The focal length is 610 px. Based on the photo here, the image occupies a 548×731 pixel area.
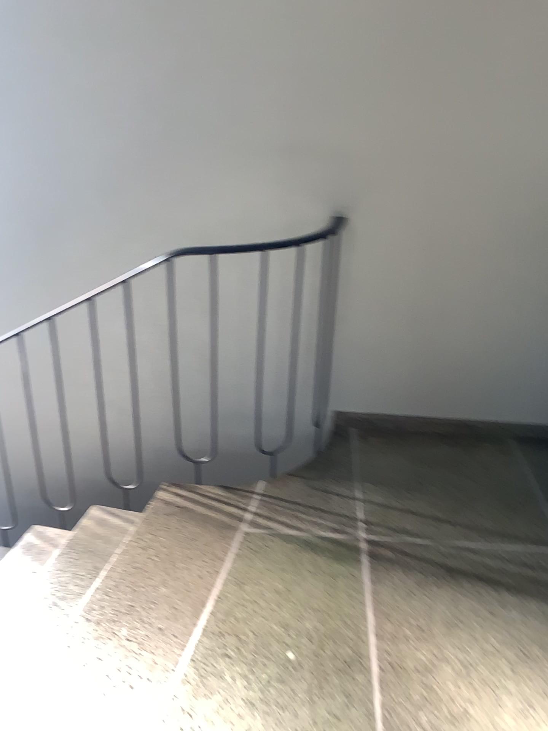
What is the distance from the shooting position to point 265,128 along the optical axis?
7.17 feet

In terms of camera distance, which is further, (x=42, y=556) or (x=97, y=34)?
(x=42, y=556)

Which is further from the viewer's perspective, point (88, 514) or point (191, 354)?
point (191, 354)

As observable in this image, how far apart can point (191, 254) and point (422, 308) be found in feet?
3.10

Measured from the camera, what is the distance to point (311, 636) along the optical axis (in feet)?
5.58

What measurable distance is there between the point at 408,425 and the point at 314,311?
666 millimetres

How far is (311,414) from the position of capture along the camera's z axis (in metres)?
2.67

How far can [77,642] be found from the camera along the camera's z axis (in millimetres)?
1677

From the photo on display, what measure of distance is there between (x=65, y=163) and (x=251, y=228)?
74 cm

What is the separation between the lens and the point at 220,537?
206 centimetres

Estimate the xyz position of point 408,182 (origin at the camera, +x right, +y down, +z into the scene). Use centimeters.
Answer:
(49, -66, 223)

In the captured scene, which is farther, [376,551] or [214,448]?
[214,448]

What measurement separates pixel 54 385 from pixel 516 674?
2093mm

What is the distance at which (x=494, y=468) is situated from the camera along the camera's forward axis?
2447 millimetres

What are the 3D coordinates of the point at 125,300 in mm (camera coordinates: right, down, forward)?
(-622, -264, 2531)

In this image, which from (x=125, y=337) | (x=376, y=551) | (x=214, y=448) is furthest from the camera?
(x=214, y=448)

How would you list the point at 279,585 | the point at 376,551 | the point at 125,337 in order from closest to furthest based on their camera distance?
the point at 279,585 → the point at 376,551 → the point at 125,337

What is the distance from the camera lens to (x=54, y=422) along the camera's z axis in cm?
284

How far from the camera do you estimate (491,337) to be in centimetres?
246

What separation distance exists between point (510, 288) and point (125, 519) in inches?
68.4

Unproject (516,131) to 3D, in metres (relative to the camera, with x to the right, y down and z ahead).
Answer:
(0.84, -0.81, 2.12)

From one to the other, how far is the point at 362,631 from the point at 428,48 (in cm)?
185

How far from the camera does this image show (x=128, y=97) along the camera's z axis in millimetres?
2174
